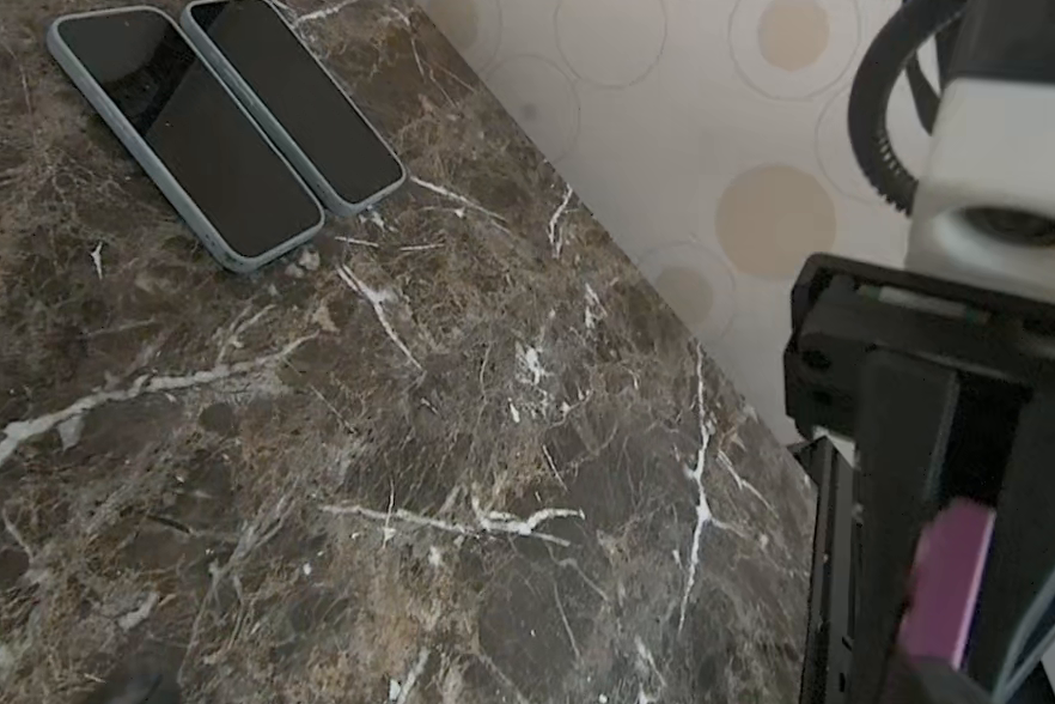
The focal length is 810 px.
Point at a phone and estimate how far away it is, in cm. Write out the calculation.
Position in the image: (158, 95)
Edge pixels: (92, 12), (285, 253)
Apparent span = sqrt((285 - 92)^2 + (253 - 12)^2) = 309 px
True span ≈ 15.2 cm
Distance = focal length * true span / apparent span = 810 * 15.2 / 309 = 39.8 cm
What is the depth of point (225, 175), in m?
0.413
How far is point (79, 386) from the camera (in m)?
0.314
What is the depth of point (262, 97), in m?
0.468
